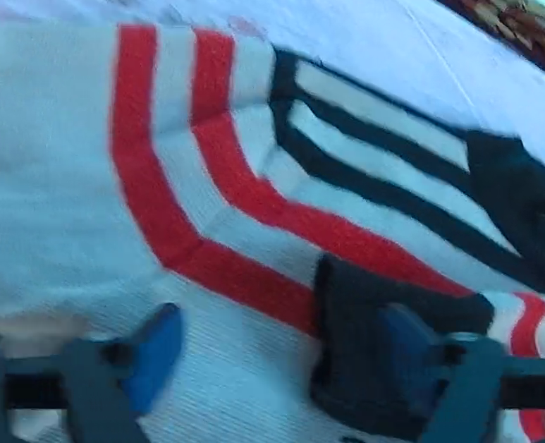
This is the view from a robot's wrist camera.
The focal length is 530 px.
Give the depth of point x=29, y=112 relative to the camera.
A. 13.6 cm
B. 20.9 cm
B. 20.9 cm
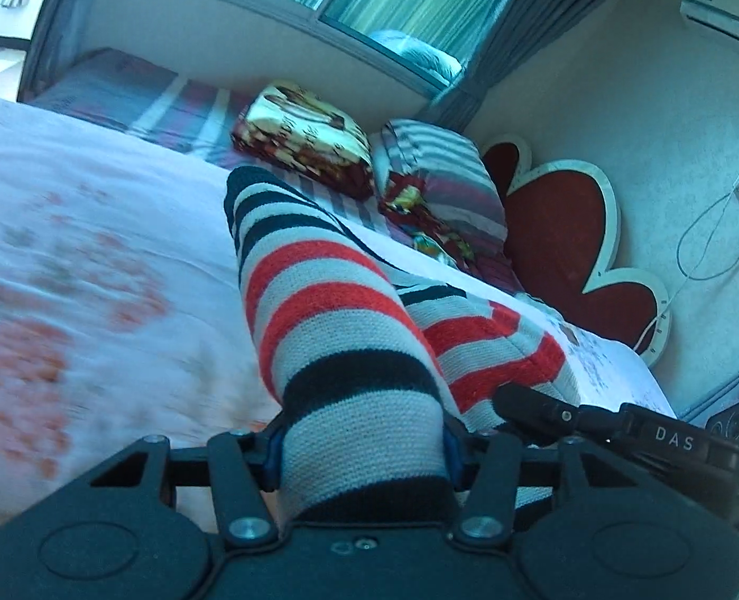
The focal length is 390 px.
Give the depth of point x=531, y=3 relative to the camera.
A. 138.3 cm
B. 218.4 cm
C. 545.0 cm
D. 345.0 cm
A. 138.3 cm
